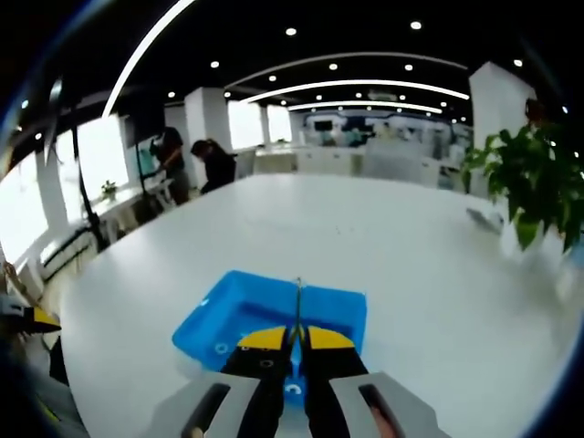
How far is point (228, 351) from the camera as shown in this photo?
179mm

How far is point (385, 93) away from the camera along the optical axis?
12.046 feet

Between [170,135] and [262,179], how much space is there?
5.847 feet

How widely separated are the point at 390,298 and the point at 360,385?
0.219 metres

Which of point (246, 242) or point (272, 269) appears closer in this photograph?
point (272, 269)

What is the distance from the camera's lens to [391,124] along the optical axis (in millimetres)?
4144

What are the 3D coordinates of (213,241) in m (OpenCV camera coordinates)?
(-0.189, 0.021, 0.420)

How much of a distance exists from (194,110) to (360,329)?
4.314m

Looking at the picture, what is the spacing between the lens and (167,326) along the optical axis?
0.678ft

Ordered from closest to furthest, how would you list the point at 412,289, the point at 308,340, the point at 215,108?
the point at 308,340, the point at 412,289, the point at 215,108

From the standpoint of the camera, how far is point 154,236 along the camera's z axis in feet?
1.560

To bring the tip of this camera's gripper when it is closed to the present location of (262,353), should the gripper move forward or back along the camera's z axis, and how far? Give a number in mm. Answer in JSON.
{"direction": "back", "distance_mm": 54}

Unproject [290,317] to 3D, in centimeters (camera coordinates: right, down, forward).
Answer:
(-0.5, 10.3, 22.1)

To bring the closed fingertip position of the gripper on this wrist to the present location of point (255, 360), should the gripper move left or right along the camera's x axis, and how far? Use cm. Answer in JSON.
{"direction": "left", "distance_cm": 2.0}

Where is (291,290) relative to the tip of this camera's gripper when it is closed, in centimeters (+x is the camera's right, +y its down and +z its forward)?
(-0.8, 0.3, 8.2)

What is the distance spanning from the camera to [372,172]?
4.434 ft

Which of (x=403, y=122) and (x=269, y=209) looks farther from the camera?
(x=403, y=122)

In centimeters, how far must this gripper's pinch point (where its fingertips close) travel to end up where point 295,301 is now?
8.8

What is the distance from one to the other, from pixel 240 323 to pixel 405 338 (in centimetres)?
20.3

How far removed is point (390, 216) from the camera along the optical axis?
1.510 ft

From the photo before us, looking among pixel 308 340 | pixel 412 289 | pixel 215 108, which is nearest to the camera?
pixel 308 340

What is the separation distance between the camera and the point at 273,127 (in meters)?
5.048

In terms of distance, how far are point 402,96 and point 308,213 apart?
5.332 m

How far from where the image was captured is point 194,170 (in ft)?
11.871

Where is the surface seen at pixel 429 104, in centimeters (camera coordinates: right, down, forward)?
(347.3, -331.2, 324.6)

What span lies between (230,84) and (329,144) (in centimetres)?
300.7

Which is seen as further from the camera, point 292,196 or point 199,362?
point 292,196
